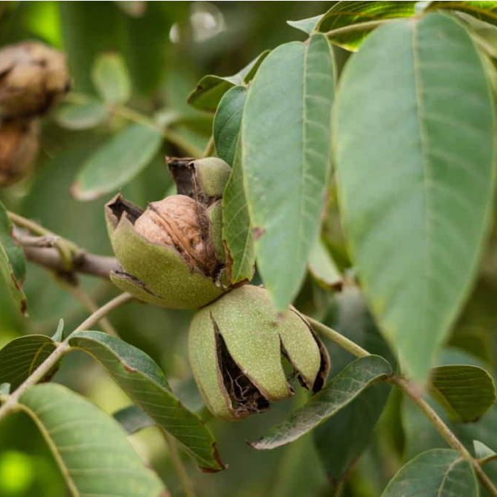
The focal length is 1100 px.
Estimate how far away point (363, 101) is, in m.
0.349
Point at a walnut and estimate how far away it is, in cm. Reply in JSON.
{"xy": [180, 230], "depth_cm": 43.2}
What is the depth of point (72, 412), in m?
0.370
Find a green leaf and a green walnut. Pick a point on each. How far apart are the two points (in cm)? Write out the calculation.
Green leaf: pixel (415, 178), depth ≈ 33.7 cm
Green walnut: pixel (174, 239), depth ≈ 43.0 cm
Offset in the image plane ≈ 7.6 cm
Depth offset = 43.0 − 33.7 = 9.3 cm
Distance = √(offset in the image plane² + depth offset²) = √(7.6² + 9.3²) = 12.0 cm
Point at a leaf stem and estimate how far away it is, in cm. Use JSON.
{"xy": [15, 396], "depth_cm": 38.9}
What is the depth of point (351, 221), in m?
0.335
